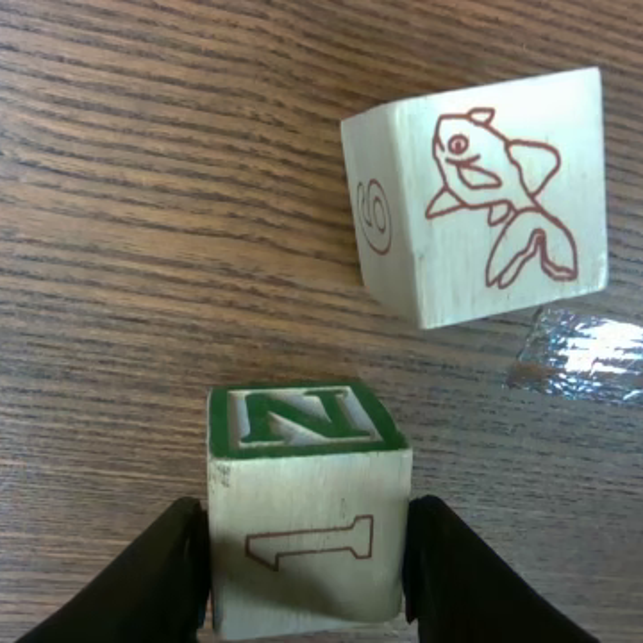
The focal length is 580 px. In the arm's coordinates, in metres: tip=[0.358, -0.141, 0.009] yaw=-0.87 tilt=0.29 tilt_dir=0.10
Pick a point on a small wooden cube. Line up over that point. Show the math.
Small wooden cube: at (474, 161)
Spot straight below the gripper: (308, 528)
Gap right in the image: about 0.020 m
Gap up in the image: about 0.058 m
Image right, in the arm's axes = (cos(yaw), sin(yaw)) = (cos(-0.87), sin(-0.87)) = (0.645, -0.764)
Image up, in the arm's axes = (-sin(yaw), cos(yaw)) = (0.764, 0.645)
Move = gap right * image right + gap up * image up = 0.020 * (0.645, -0.764) + 0.058 * (0.764, 0.645) = (0.057, 0.022) m
New position = tip + move = (0.358, -0.141) + (0.057, 0.022) = (0.415, -0.119) m
Length of the move = sqrt(0.057^2 + 0.022^2) = 0.061 m
Lined up to begin with (within 0.02 m)? 0.061 >= 0.02, so no
